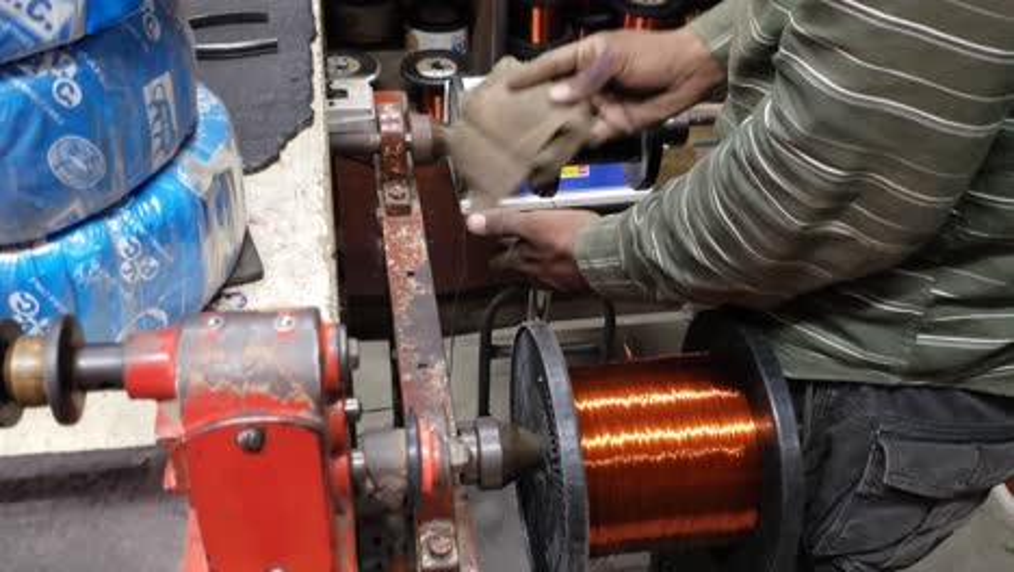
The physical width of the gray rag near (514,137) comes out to 10.6 cm.
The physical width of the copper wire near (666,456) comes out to 14.8 cm.
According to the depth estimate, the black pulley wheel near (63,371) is 85.3 cm from the camera.
